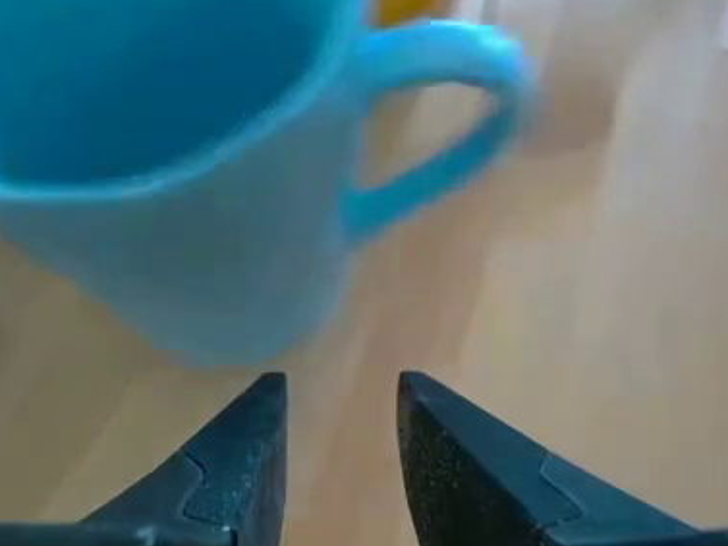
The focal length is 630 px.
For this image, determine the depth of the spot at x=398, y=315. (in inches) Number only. 13.7
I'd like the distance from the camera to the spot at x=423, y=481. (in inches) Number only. 3.6
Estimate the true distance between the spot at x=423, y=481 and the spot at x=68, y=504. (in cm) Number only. 11.9
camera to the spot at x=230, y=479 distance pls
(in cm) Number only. 6.5
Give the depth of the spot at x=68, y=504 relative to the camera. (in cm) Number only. 16.1
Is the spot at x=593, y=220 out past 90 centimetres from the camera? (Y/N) N.
